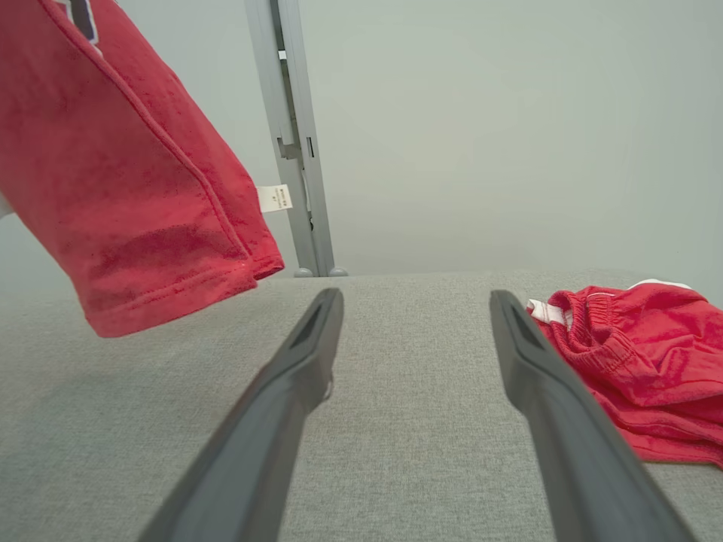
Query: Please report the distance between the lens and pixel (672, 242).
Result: around 69.2 cm
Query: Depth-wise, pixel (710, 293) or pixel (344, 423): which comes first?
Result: pixel (344, 423)
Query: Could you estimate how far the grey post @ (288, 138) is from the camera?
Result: around 68.9 cm
